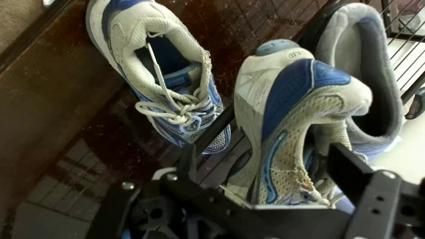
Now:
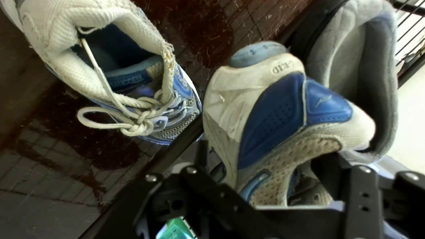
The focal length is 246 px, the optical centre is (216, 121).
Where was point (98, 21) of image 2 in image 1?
[162, 27]
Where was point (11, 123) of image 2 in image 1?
[75, 126]
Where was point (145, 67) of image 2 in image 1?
[187, 71]
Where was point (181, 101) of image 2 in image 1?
[212, 106]
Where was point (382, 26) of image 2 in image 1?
[371, 26]
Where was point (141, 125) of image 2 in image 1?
[183, 116]
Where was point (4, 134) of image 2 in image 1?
[68, 135]
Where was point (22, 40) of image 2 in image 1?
[95, 57]
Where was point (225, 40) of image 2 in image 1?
hidden
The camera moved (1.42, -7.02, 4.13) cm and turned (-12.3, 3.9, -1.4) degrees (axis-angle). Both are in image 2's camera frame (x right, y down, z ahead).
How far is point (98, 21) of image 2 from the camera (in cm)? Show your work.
In image 1: (162, 27)
Lens distortion: small
With the camera's turn undone = (162, 27) rotated by (12.3, -3.9, 1.4) degrees = (140, -44)
Disparity in y = -44 - 21 = -65 px
Pixels from centre = -44 - 121 = -165 px
Depth = (focal length · move down - pixels from centre · move ahead) / disparity = (246 · (-7.02) - (-165) · 4.13) / (-65) = (-1726.92 - (-681.45)) / (-65) = -1045.47 / (-65) = 16.1 cm
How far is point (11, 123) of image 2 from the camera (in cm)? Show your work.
In image 1: (75, 126)
Lens distortion: small
With the camera's turn undone = (75, 126) rotated by (12.3, -3.9, 1.4) degrees = (49, 68)
Disparity in y = 68 - 123 = -55 px
Pixels from centre = 68 - 121 = -53 px
Depth = (focal length · move down - pixels from centre · move ahead) / disparity = (246 · (-7.02) - (-53) · 4.13) / (-55) = (-1726.92 - (-218.89)) / (-55) = -1508.03 / (-55) = 27.4 cm
